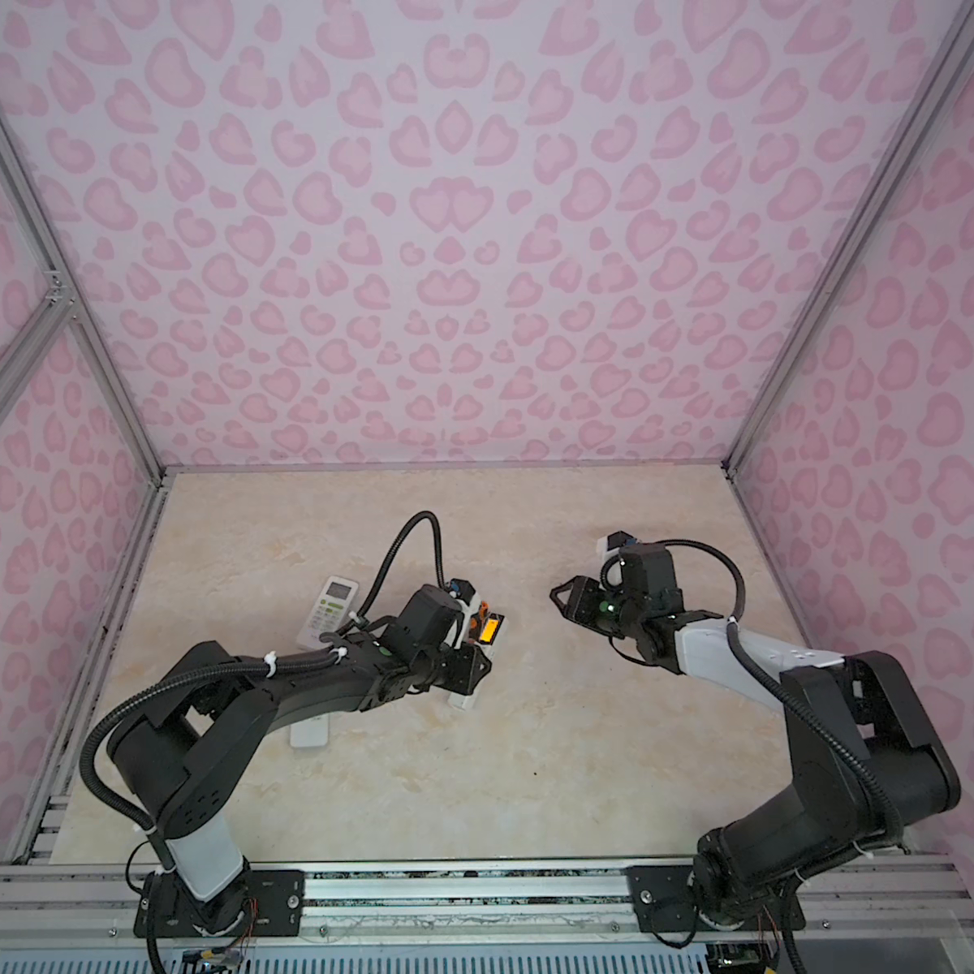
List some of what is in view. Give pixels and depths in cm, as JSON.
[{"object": "aluminium base rail", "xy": [913, 898], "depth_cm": 76.4}, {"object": "right rear aluminium frame post", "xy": [953, 54], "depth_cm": 72.7}]
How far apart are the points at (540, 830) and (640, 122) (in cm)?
95.4
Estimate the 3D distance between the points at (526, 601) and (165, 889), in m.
0.654
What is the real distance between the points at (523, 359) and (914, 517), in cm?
62.2
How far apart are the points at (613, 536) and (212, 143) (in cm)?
77.8
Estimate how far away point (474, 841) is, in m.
0.798
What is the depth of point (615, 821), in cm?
81.8
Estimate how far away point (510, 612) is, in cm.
102.1
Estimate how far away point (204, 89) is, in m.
0.775
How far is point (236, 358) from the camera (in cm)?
106.4
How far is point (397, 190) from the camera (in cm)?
86.8
